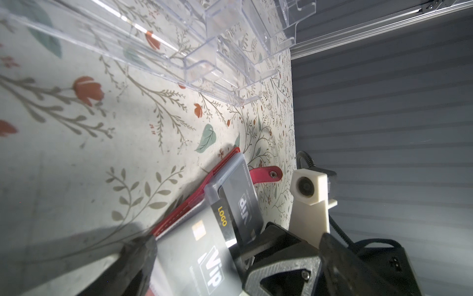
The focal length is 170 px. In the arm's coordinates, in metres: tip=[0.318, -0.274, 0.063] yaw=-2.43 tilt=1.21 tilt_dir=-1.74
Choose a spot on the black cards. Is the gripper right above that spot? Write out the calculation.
Black cards: at (212, 264)
Where the gripper would land: (192, 233)
Gap right in the image ≈ 0.017 m
Gap up in the image ≈ -0.023 m
Image right, in the arm's axes = (cos(yaw), sin(yaw)) = (cos(-2.43), sin(-2.43)) = (-0.757, -0.653)
Image up, in the arm's axes = (-sin(yaw), cos(yaw)) = (0.653, -0.757)
Move = gap right × image right + gap up × image up = 0.017 × (-0.757, -0.653) + (-0.023) × (0.653, -0.757) = (-0.028, 0.006) m
Target = tip + move = (0.318, -0.274) + (-0.028, 0.006) = (0.290, -0.268) m
Distance to move = √((-0.028)² + 0.006²) = 0.029 m
Lined up (within 0.02 m)? 0.029 ≥ 0.02, so no
